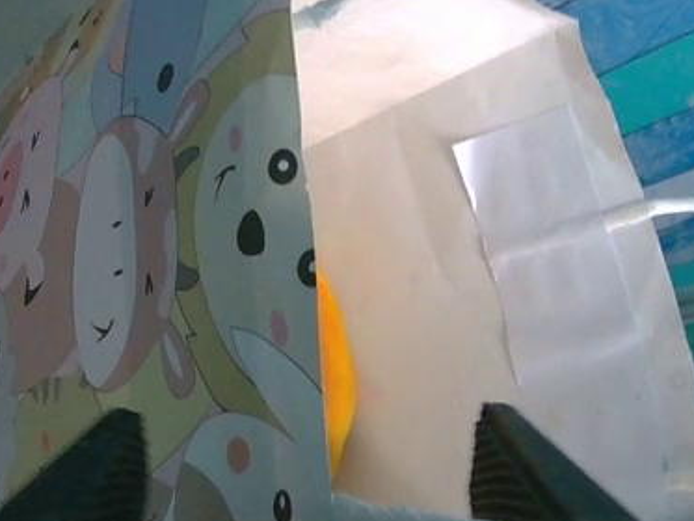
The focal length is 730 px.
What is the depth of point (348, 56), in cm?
22.2
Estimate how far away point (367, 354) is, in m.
0.259
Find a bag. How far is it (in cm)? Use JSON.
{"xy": [108, 248], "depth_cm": 14.9}
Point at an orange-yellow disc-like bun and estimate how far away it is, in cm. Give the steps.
Location: (341, 350)
Edges: (333, 290), (344, 451)
Size in the image = √((344 - 333)² + (451 - 290)²) = 161 px
Real size ≈ 5.7 cm
Distance from the camera = focal length · real size / size in the image = 730 · 5.7 / 161 = 25.8 cm
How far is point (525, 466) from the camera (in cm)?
7.3
